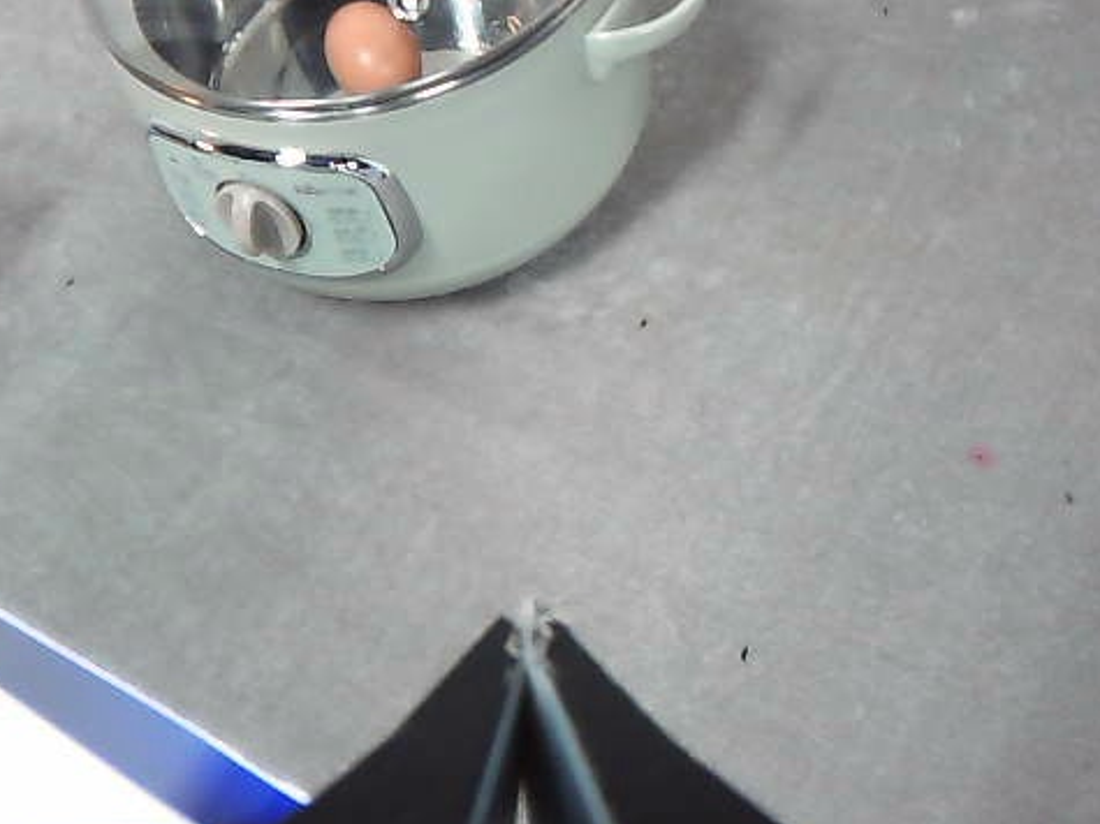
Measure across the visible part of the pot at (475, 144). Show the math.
Real size ~ 22.5 cm
Edges: (130, 93), (649, 93)
Size in pixels = 649 - 130 = 519 px
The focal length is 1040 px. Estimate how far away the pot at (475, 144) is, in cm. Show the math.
Depth = focal length * real size / size in pixels = 1040 * 22.5 / 519 = 45.1 cm
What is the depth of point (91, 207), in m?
0.564
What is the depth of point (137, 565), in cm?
45.8
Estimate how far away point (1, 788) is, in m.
0.416
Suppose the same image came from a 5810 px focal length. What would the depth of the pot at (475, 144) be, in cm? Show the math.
Depth = focal length * real size / size in pixels = 5810 * 22.5 / 519 = 251.9 cm
